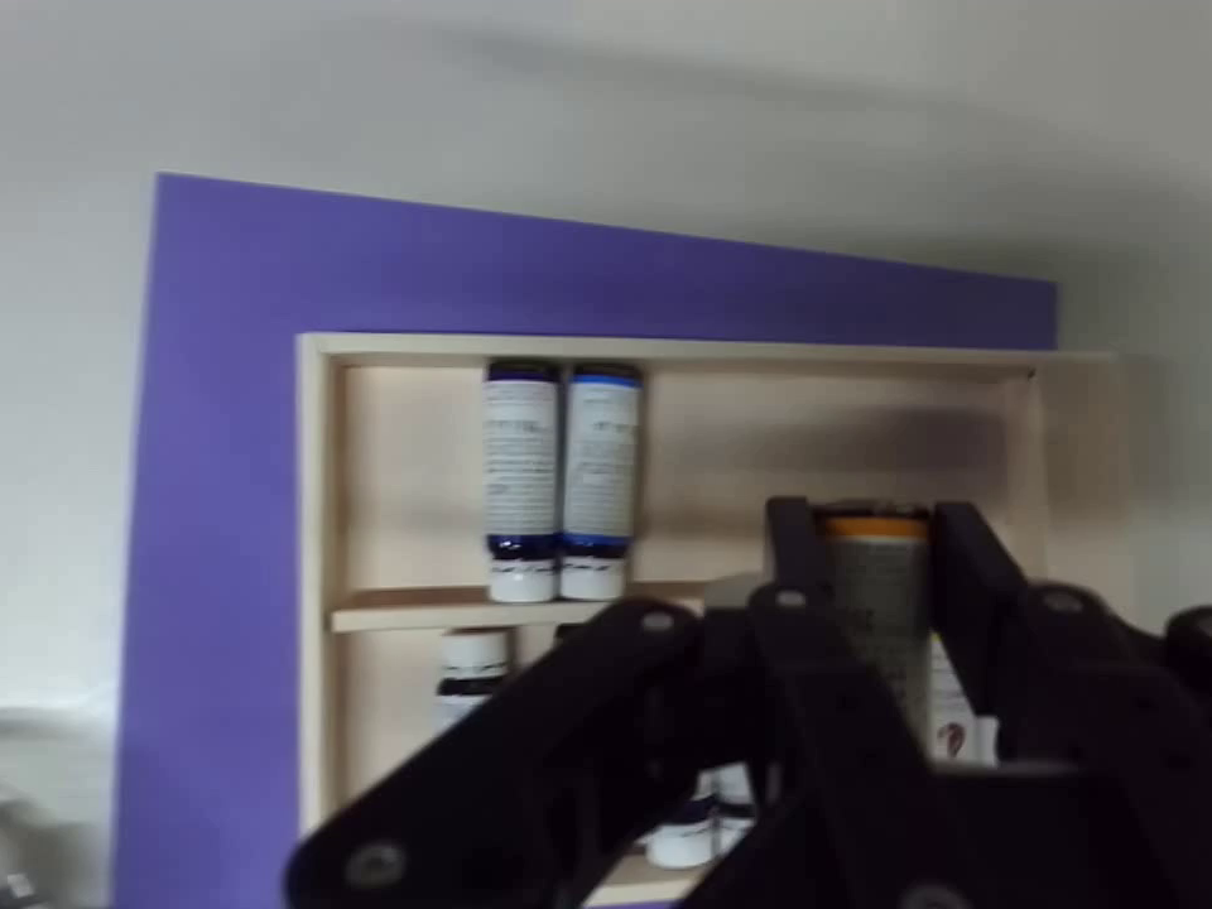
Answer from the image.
> Would a 10 millimetres slot accommodate the small bottle @ <606, 383> widthwise?
No.
> Longest side of the small bottle @ <606, 383> — how long? Reply in plain English.
The object referred to as the small bottle @ <606, 383> is roughly 79 millimetres long.
> What distance is the small bottle @ <606, 383> from the camera at? Reply in plain English.
The small bottle @ <606, 383> has a depth from the camera of 309 millimetres.
